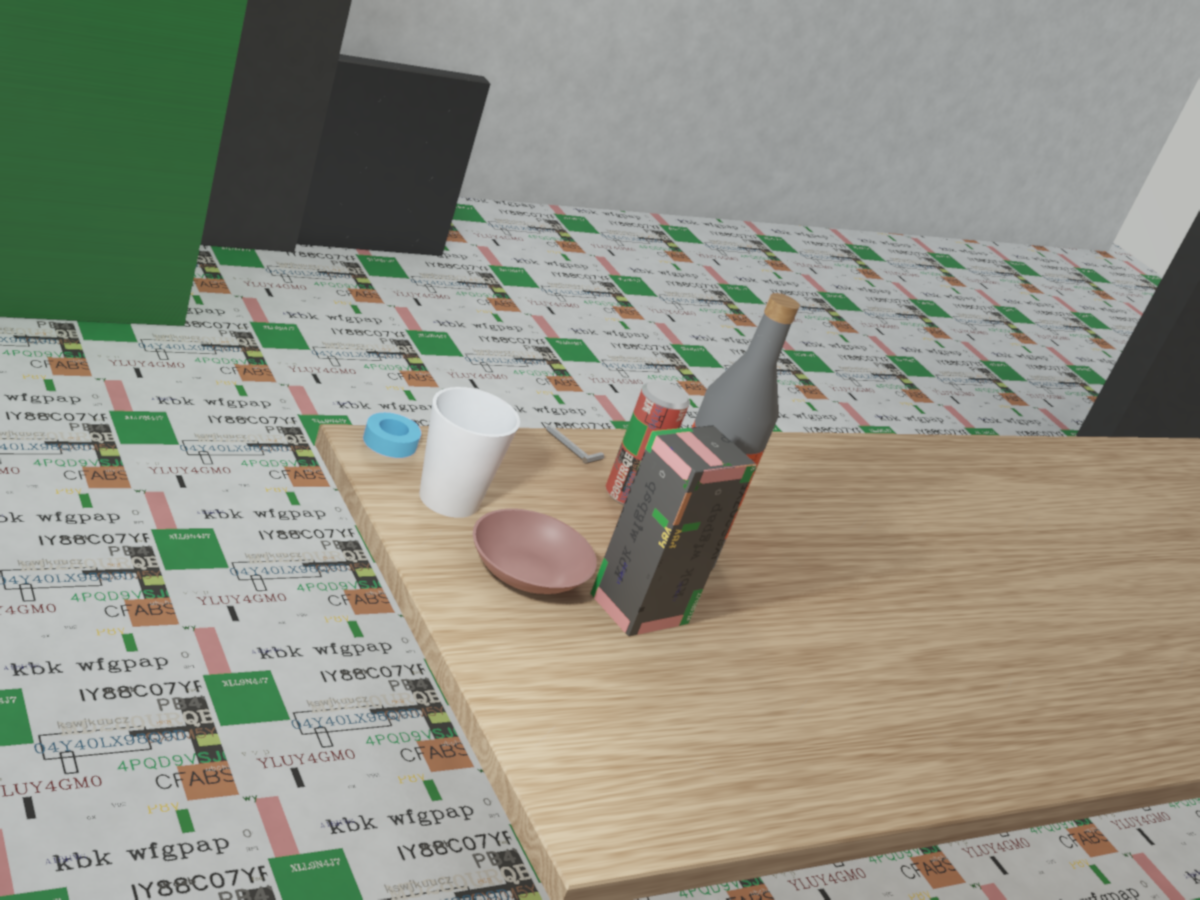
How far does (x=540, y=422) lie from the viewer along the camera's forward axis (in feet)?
11.523

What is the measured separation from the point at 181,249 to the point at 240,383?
323 mm

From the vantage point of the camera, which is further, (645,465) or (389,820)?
(389,820)

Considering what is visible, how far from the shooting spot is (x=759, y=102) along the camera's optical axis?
489.6cm

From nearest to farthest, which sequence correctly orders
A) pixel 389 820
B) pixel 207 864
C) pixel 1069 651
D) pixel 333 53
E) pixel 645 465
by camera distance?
pixel 645 465 < pixel 1069 651 < pixel 207 864 < pixel 389 820 < pixel 333 53

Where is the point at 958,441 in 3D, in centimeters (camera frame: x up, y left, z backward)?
(1.1, -48.4, -200.7)

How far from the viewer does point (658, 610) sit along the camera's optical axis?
1401mm

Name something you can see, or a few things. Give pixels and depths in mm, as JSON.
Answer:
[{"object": "bowl", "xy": [533, 551], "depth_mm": 1463}]

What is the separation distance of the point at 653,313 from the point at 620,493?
106.53 inches

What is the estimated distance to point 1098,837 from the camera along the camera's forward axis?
2.819 m

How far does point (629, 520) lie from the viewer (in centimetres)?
138.2

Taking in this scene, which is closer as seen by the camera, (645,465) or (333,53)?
(645,465)

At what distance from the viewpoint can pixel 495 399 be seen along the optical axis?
4.878ft

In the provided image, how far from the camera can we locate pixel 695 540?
53.89 inches

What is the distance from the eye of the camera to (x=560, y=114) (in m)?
4.548

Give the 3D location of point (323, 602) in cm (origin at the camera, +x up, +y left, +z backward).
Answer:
(-27.7, 50.2, -269.9)

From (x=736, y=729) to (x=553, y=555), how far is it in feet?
0.850

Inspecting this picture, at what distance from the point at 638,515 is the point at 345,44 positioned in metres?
3.040
